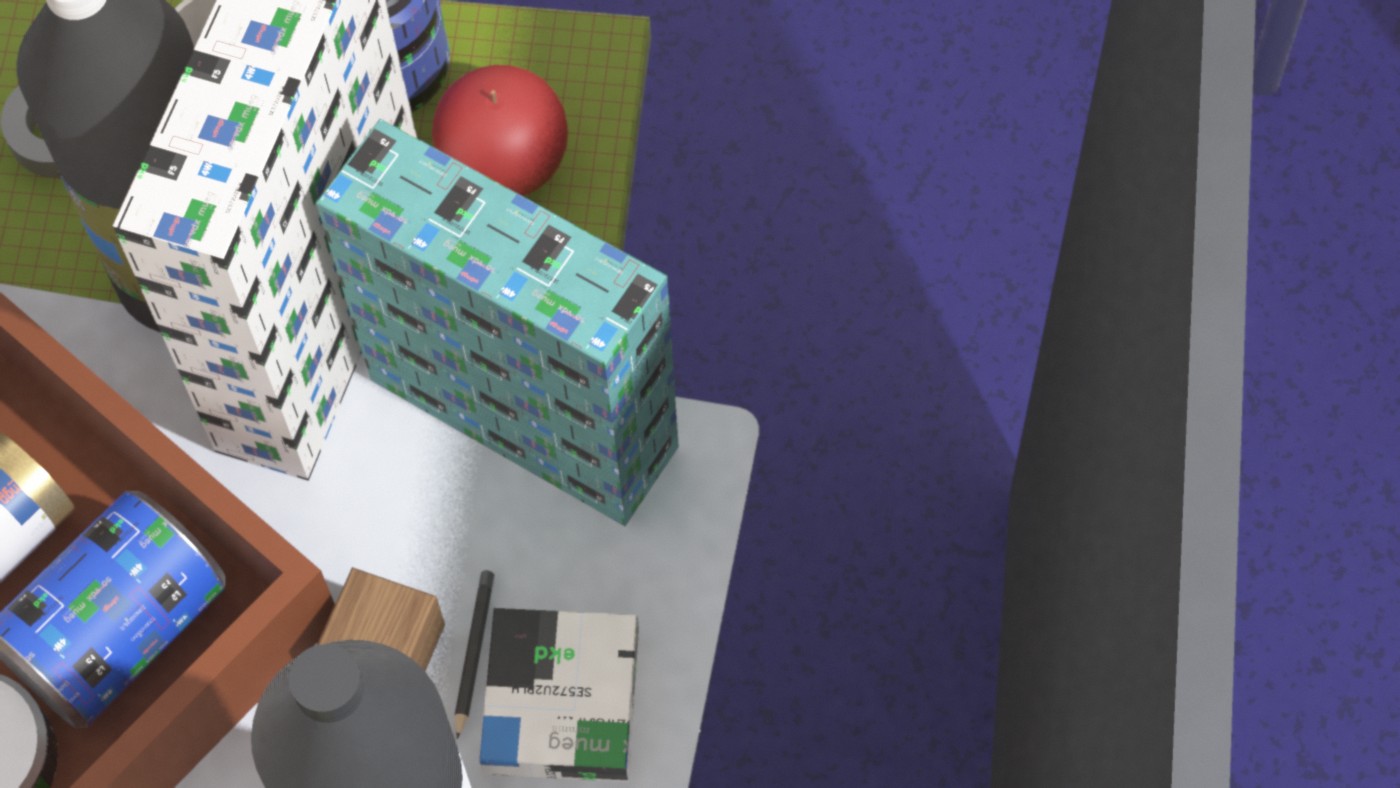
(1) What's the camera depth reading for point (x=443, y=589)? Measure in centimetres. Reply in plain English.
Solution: 157 cm, roughly.
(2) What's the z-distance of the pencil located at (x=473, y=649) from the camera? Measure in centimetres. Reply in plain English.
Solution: Around 155 cm.
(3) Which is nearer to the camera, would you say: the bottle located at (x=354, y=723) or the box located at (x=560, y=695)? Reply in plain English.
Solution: The bottle sits closer.
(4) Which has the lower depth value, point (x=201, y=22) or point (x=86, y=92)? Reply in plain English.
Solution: Point (x=86, y=92).
